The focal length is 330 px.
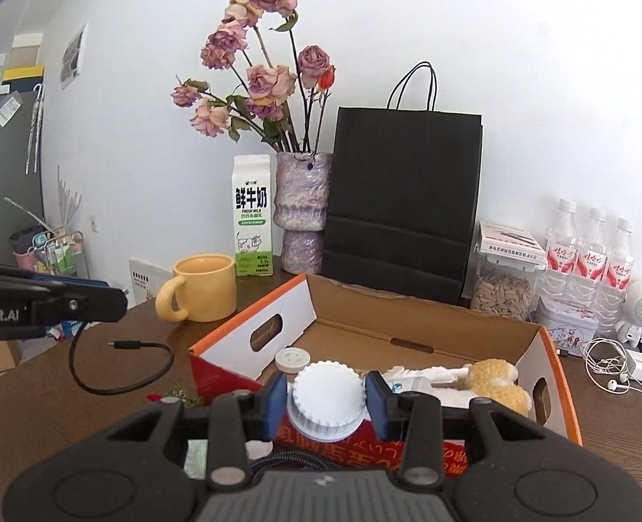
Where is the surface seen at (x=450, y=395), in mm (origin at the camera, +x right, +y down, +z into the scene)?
(111, 113, 250)

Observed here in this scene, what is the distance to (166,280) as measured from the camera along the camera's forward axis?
1094mm

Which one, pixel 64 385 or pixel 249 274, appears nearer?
pixel 64 385

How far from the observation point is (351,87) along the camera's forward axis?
616 millimetres

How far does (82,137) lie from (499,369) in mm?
1895

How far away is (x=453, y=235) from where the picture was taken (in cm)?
48.1

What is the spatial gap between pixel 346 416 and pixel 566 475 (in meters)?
0.085

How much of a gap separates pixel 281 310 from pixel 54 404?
0.996 feet

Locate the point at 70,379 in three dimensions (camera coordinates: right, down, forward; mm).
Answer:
(-310, 133, 297)

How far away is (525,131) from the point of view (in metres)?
0.473

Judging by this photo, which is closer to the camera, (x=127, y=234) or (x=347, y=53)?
(x=347, y=53)

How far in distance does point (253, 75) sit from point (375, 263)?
38.0cm

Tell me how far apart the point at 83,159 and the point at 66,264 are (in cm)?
54.1

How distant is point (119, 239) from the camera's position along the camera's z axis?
1234mm

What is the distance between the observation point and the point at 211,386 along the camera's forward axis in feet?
0.849

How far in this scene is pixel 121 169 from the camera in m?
1.115

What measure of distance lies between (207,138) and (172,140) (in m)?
0.178

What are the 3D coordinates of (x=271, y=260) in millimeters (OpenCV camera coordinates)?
(-97, -2, 639)

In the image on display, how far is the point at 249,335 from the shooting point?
1.101 feet

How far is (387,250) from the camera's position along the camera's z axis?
54.9 cm

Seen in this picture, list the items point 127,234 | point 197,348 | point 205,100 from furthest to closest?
point 127,234
point 205,100
point 197,348

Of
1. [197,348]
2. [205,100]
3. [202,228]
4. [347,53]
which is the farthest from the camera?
[202,228]

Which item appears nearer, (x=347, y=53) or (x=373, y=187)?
(x=373, y=187)
